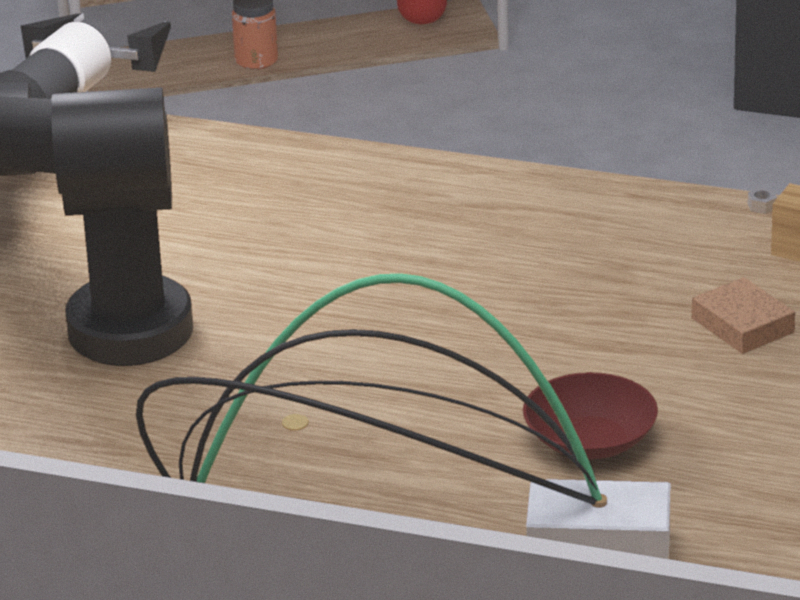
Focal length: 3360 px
How far do you reckon the bowl at <597, 412> is from the box at <743, 315> (feet)?
=> 0.6 ft
How far back from the lens is the box at <743, 315> (feet)?
=> 10.2 ft
What's the depth of the nut at <761, 200> in this frame (feet)?
=> 10.8 ft
the surface at <621, 354> further than 20 ft from cam
Write 1 for yes and 0 for no.
=> 0
Can you tell if the coin at <295, 422> is more than 20 ft away from the camera? Write 1 for yes and 0 for no.
=> 0
How far back from the lens is the surface at <459, 25> (feet)?
=> 16.8 ft
